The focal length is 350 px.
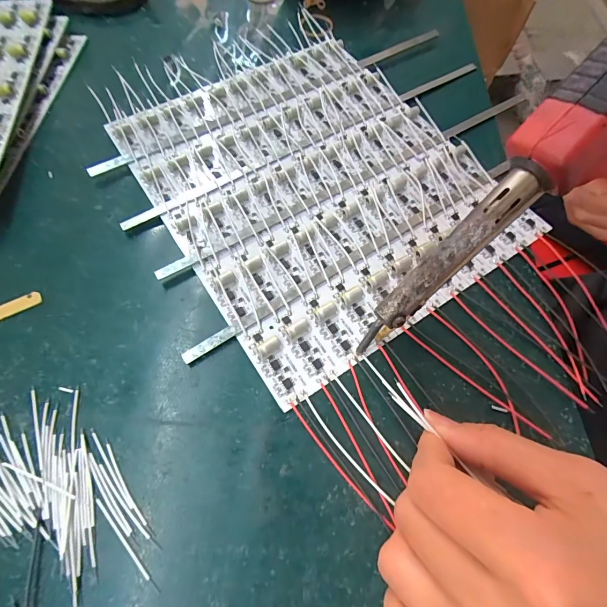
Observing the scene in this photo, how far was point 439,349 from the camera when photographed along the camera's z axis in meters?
0.185

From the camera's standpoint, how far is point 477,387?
0.581 feet

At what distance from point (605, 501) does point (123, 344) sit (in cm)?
20.9

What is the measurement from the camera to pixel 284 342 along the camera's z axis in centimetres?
18.7

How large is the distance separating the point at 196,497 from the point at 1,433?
0.323ft

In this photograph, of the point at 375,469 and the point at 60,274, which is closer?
the point at 375,469

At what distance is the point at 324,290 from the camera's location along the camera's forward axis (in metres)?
0.200

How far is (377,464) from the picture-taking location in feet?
0.532

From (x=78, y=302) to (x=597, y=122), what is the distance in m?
0.251

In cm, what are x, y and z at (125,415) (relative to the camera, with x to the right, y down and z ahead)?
(-8.6, 5.4, 17.1)

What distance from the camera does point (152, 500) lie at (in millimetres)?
156

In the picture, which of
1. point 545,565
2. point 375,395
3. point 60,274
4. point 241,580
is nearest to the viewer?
point 545,565

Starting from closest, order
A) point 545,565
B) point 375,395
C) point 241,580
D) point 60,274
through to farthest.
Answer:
point 545,565, point 241,580, point 375,395, point 60,274

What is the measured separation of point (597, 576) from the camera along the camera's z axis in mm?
89

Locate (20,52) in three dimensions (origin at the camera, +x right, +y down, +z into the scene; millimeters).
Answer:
(-217, -192, 271)

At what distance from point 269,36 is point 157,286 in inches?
9.52

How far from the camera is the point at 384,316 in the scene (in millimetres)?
163

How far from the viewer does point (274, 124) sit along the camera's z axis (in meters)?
0.250

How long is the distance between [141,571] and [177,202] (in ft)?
0.624

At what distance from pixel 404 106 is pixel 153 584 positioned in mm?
316

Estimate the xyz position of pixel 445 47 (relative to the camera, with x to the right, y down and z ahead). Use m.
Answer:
(0.120, -0.215, 0.297)

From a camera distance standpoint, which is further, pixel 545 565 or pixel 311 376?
pixel 311 376

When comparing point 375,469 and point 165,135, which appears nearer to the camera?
point 375,469
